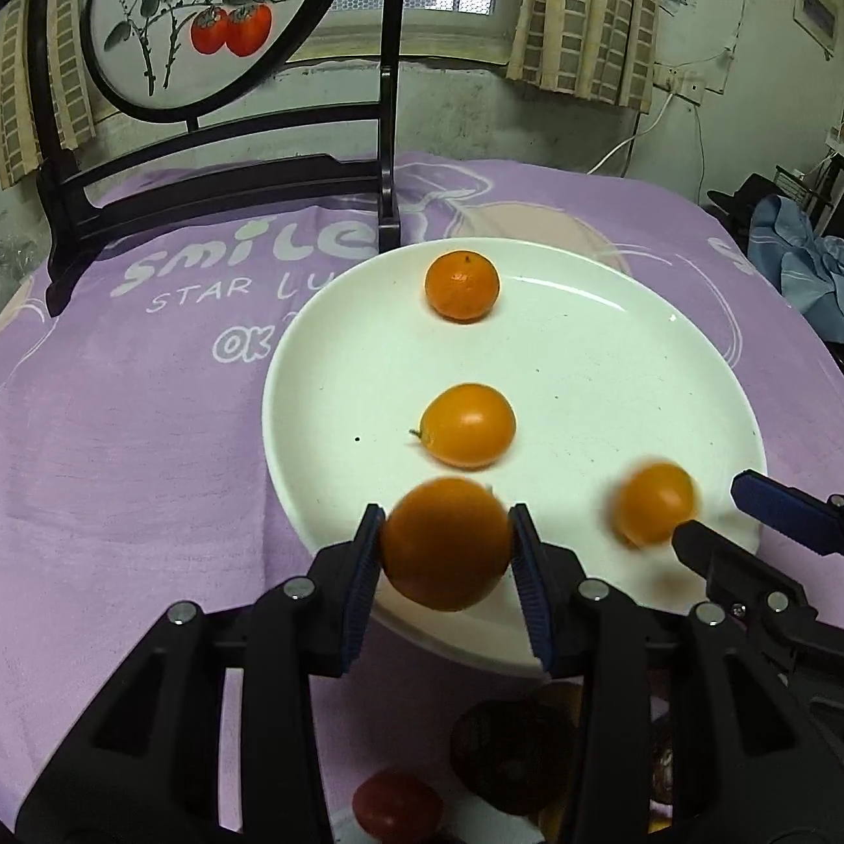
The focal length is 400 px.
Input: Someone says the round orange fruit at x=446, y=544 is nearer to the camera than the smooth orange fruit at x=469, y=426. Are they right?
Output: yes
Input: In a depth map coloured red for near and blue for far, would the dimpled mandarin at x=462, y=286 be redder than the round orange fruit at x=446, y=544?
Output: no
Input: Is the strip of image to the left of the round white ceramic plate at x=607, y=338 narrower than the strip to its right?
Output: no
